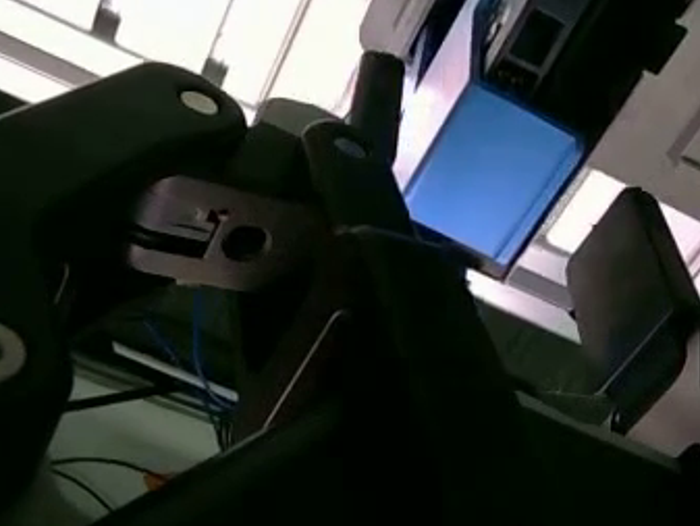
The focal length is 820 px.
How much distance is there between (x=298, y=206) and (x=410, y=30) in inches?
6.70

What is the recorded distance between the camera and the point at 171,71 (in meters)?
0.110

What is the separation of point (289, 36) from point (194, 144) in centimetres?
19.7

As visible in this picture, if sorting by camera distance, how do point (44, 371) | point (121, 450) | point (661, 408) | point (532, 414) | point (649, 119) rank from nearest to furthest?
point (44, 371) → point (532, 414) → point (661, 408) → point (649, 119) → point (121, 450)

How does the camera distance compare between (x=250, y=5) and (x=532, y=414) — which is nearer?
(x=532, y=414)

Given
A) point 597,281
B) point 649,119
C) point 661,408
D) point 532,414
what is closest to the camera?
point 532,414

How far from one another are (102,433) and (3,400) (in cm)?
141.4

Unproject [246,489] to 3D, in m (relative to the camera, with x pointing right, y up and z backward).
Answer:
(-0.008, -0.019, -0.070)

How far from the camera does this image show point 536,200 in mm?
132

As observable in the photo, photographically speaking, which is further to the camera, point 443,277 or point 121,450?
point 121,450

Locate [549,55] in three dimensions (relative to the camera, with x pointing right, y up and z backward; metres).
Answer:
(0.031, 0.032, -0.123)

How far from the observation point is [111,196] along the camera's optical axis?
91 mm

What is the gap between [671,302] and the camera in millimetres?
119

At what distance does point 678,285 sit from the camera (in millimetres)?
123

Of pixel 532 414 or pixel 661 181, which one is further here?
pixel 661 181

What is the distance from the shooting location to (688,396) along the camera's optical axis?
105 mm

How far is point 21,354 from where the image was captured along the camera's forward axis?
6.8cm

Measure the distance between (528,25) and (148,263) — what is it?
0.213 ft

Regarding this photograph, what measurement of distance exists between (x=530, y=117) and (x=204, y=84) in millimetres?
49

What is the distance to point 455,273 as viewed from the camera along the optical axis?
0.301ft

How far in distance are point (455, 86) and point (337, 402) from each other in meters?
0.067

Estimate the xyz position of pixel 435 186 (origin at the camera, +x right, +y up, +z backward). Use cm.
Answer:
(1.4, 1.3, -13.4)

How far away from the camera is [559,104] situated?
0.126 metres
